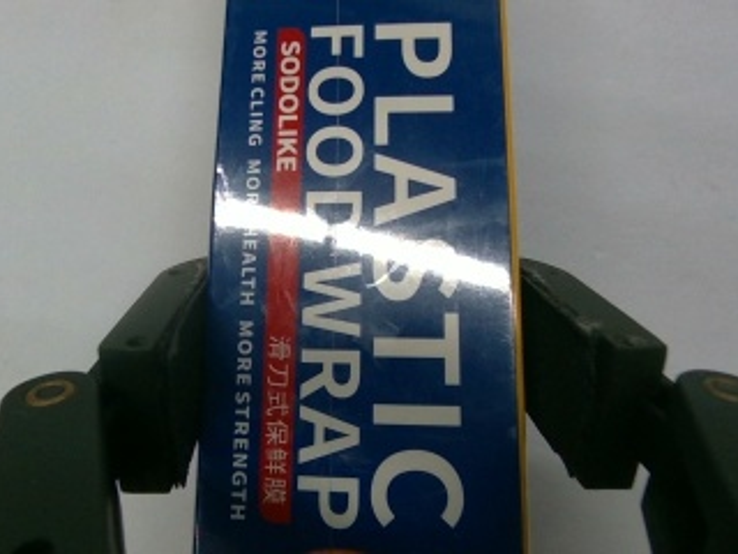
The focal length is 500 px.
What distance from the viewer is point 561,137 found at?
0.479ft

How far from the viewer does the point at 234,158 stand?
8.9cm

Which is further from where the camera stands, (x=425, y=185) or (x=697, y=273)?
(x=697, y=273)

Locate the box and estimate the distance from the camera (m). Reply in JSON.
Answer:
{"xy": [363, 278], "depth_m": 0.085}

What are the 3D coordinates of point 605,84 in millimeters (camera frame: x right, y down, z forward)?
(67, -55, 148)

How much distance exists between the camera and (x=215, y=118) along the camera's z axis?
0.482 ft

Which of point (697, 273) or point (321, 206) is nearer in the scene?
point (321, 206)

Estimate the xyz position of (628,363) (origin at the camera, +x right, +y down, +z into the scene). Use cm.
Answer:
(3.5, 1.2, 7.0)

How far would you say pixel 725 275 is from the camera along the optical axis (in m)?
0.139

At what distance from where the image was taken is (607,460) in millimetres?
76

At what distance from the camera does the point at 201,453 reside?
3.03 inches

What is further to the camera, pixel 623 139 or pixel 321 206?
pixel 623 139

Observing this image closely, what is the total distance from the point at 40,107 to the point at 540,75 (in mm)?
152

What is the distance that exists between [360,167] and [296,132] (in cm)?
1.4

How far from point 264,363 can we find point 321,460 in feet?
0.059

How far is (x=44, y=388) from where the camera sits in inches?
2.50

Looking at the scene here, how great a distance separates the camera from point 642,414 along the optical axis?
73mm
